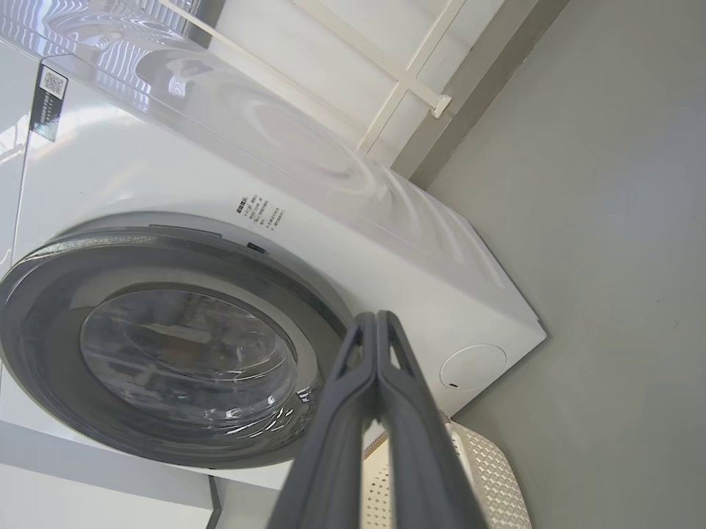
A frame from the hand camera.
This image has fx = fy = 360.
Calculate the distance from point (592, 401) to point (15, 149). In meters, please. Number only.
0.677

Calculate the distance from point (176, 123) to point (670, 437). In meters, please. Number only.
0.587

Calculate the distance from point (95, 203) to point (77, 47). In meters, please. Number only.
0.144

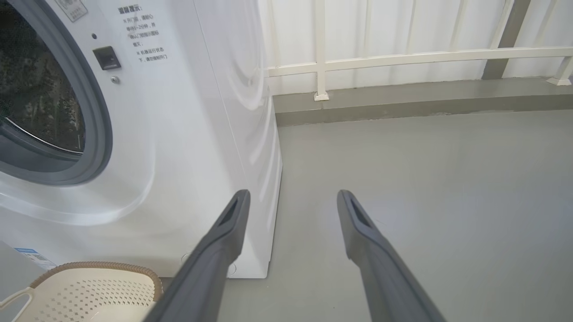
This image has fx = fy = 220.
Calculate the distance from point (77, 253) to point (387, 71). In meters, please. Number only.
1.188

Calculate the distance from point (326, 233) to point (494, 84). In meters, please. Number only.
1.046

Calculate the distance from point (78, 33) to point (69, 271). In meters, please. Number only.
0.431

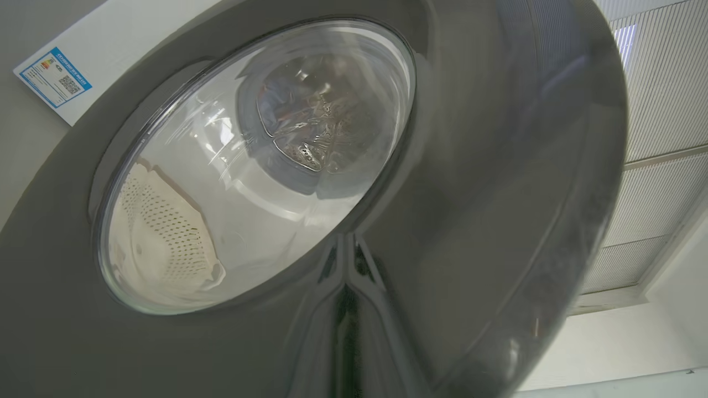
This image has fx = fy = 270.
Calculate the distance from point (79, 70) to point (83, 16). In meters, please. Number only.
0.094

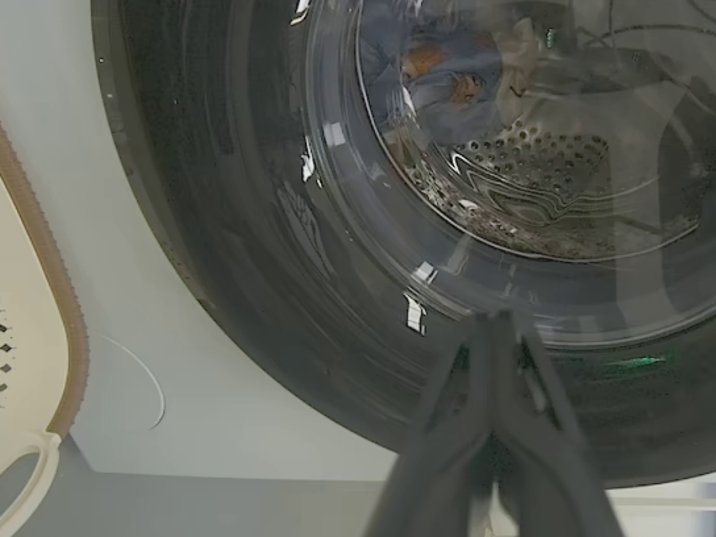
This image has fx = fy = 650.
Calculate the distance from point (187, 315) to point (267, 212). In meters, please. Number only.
0.137

